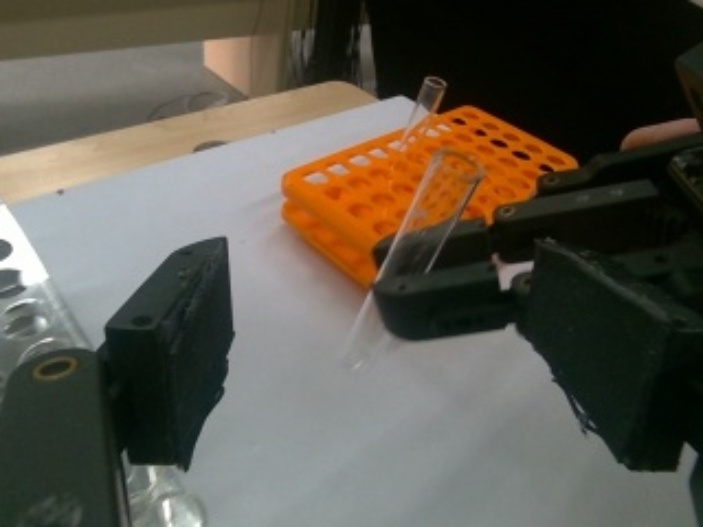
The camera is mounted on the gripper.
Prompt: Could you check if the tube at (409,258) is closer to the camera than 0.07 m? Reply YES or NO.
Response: NO

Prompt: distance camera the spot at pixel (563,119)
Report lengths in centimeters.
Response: It's roughly 105.6 cm from the lens.

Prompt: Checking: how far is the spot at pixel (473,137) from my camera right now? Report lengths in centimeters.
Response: 42.2 cm or so.

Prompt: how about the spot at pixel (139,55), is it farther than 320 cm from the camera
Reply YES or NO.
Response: NO

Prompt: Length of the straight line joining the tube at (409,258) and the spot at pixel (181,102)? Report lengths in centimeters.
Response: About 204.7 cm, straight-line.

